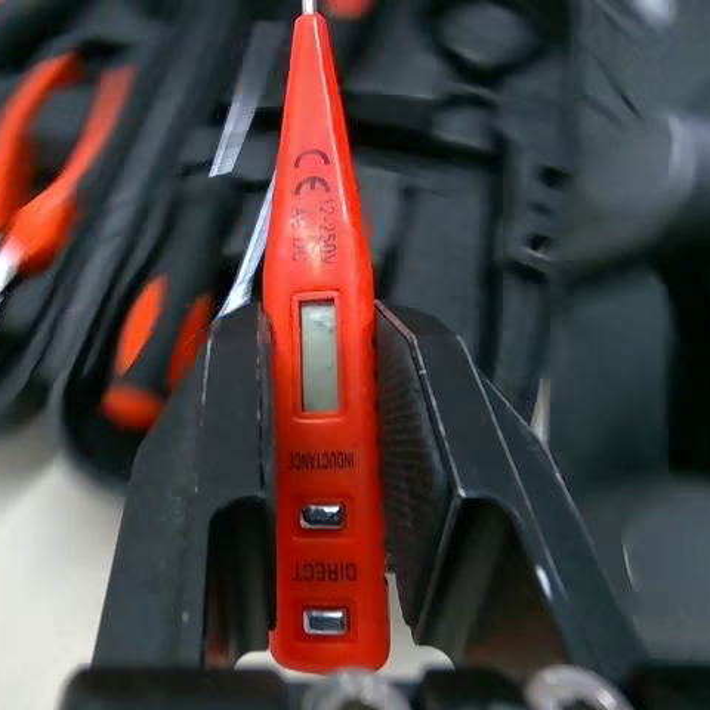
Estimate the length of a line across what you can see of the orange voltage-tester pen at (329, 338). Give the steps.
Real size ≈ 1.6 cm
Edges: (267, 340), (374, 337)
Size in the image = √((374 - 267)² + (340 - 337)²) = 107 px
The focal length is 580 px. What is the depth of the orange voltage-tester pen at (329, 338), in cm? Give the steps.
Distance from the camera = focal length × real size / size in the image = 580 × 1.6 / 107 = 8.7 cm
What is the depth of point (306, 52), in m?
0.11
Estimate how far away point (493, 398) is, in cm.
6.7
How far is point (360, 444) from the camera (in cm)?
8.1
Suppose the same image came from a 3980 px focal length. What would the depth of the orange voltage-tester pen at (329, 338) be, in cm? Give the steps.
Distance from the camera = focal length × real size / size in the image = 3980 × 1.6 / 107 = 59.5 cm
